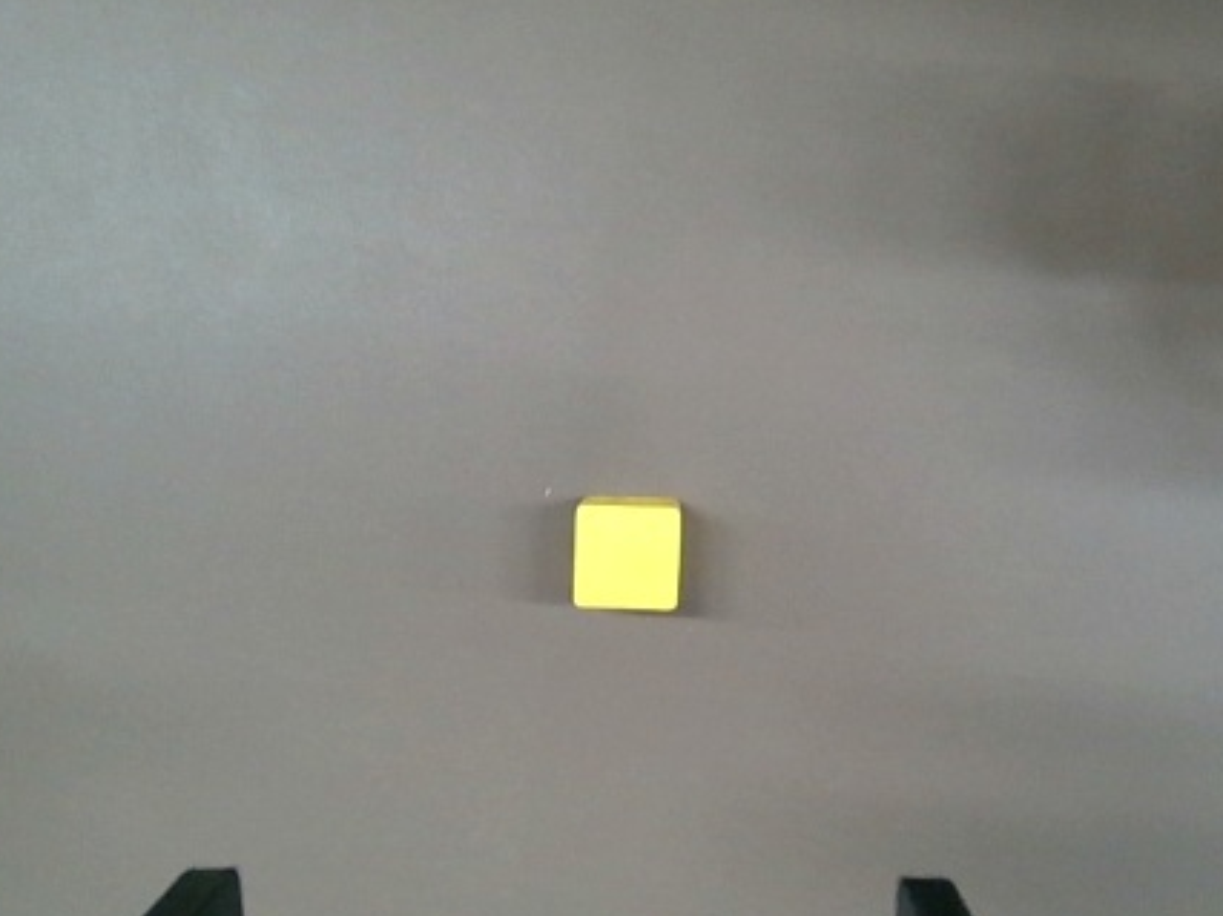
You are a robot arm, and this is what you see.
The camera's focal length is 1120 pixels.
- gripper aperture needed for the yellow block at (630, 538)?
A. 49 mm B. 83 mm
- A
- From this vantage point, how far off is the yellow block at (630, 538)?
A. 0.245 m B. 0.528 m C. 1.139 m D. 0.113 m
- B
